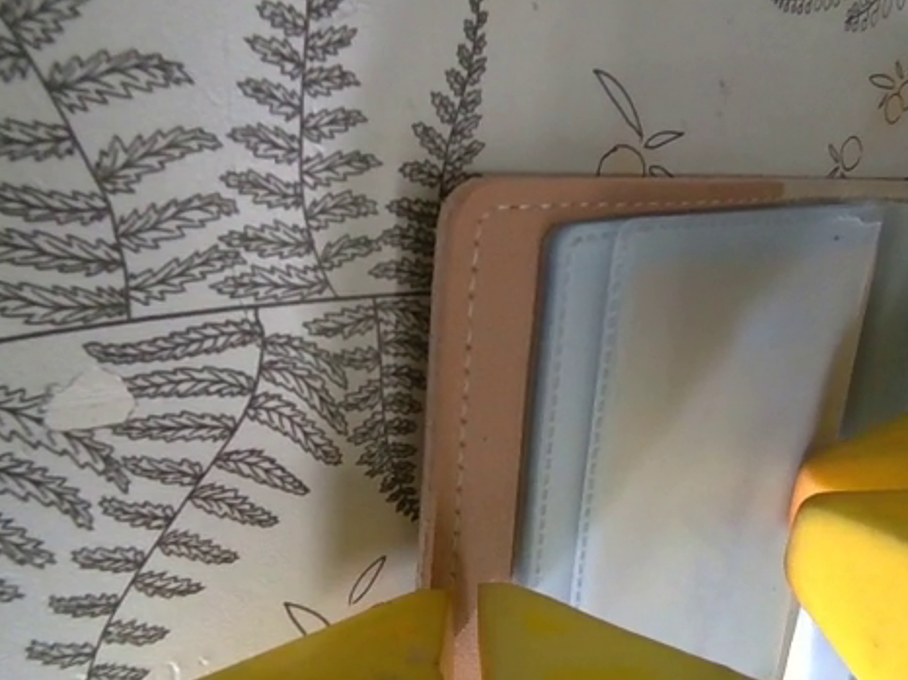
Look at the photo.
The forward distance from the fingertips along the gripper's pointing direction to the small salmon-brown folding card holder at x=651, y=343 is 0.018 m.
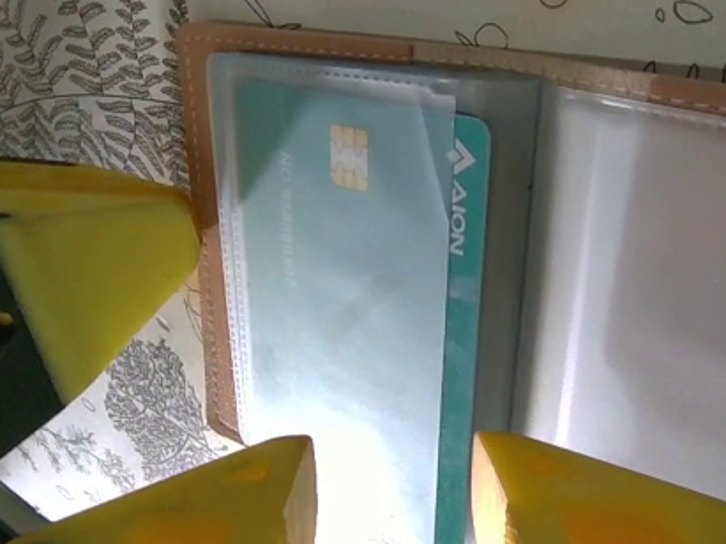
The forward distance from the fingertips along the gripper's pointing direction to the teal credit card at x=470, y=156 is 0.028 m.
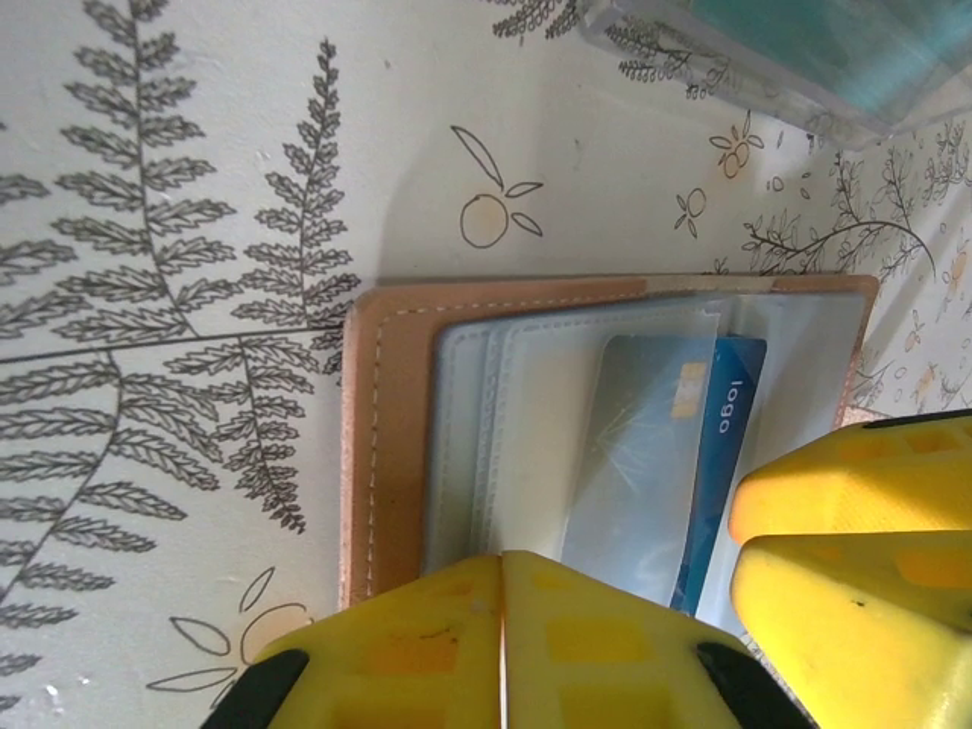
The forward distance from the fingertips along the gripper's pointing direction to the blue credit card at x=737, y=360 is 0.043 m.
